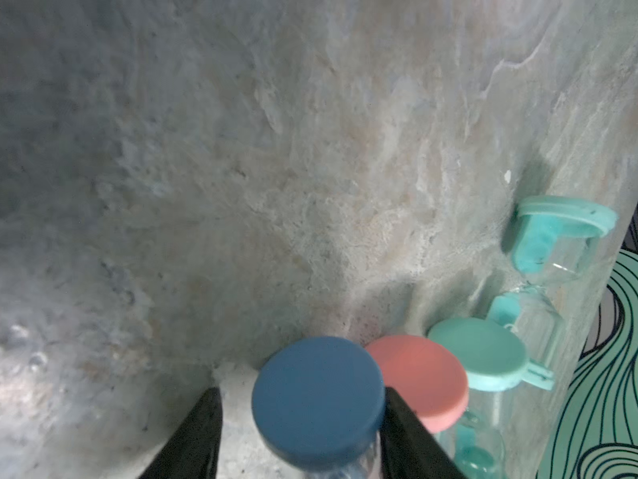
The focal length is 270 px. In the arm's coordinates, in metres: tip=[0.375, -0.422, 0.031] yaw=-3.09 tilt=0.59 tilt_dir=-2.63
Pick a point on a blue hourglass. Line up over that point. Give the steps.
Blue hourglass: pixel (318, 397)
Where the gripper would land: (296, 396)
Error right in the image ≈ 0.000 m
Error up in the image ≈ 0.010 m
Image right, in the arm's axes = (cos(yaw), sin(yaw)) = (cos(-3.09), sin(-3.09)) = (-0.999, -0.052)
Image up, in the arm's axes = (-sin(yaw), cos(yaw)) = (0.052, -0.999)
Move = error right · image right + error up · image up = 0.000 · (-0.999, -0.052) + 0.010 · (0.052, -0.999) = (0.001, -0.010) m
New position = tip + move = (0.375, -0.422) + (0.001, -0.010) = (0.376, -0.432) m
Distance to move = √(0.001² + (-0.010)²) = 0.010 m
Lined up already (within 0.02 m)? 0.010 < 0.02, so yes
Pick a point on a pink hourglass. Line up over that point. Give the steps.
Pink hourglass: pixel (422, 374)
Where the gripper would land: (296, 396)
Error right in the image ≈ 0.054 m
Error up in the image ≈ -0.005 m, after correcting for the viewing angle (in raw pixels, the point is above the landing spot)
Image right, in the arm's axes = (cos(yaw), sin(yaw)) = (cos(-3.09), sin(-3.09)) = (-0.999, -0.052)
Image up, in the arm's axes = (-sin(yaw), cos(yaw)) = (0.052, -0.999)
Move = error right · image right + error up · image up = 0.054 · (-0.999, -0.052) + (-0.005) · (0.052, -0.999) = (-0.054, 0.002) m
New position = tip + move = (0.375, -0.422) + (-0.054, 0.002) = (0.321, -0.420) m
Distance to move = √((-0.054)² + 0.002²) = 0.054 m
Lined up already (within 0.02 m)? 0.054 ≥ 0.02, so no
